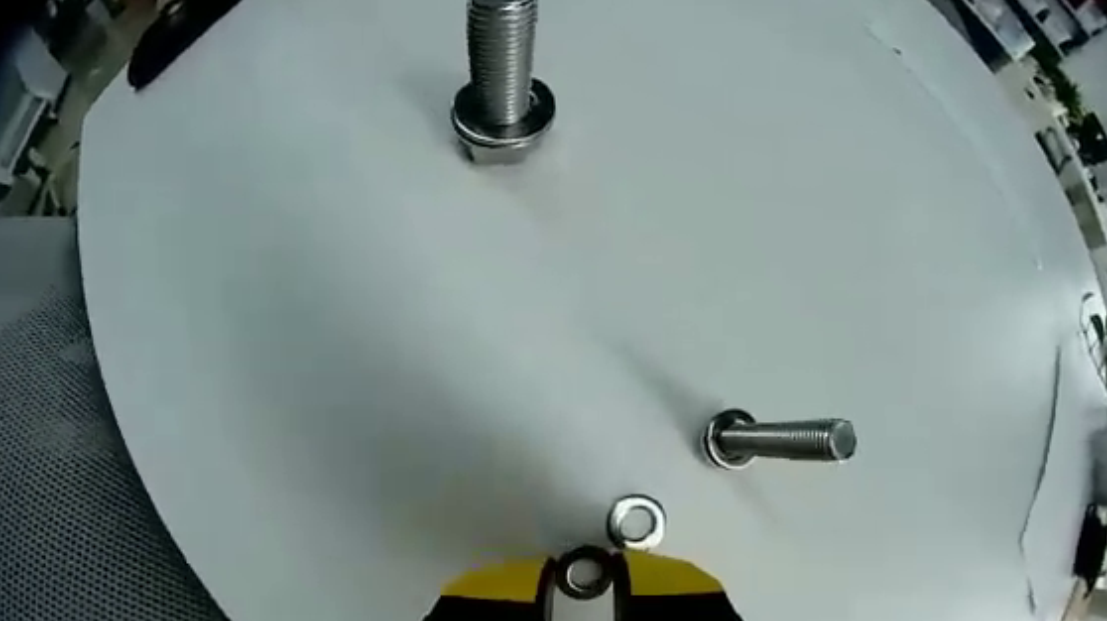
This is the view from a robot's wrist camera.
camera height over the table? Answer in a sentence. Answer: The camera is 5.0 in above the table.
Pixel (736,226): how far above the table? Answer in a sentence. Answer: Measured up from the table, pixel (736,226) is at 0.0 in.
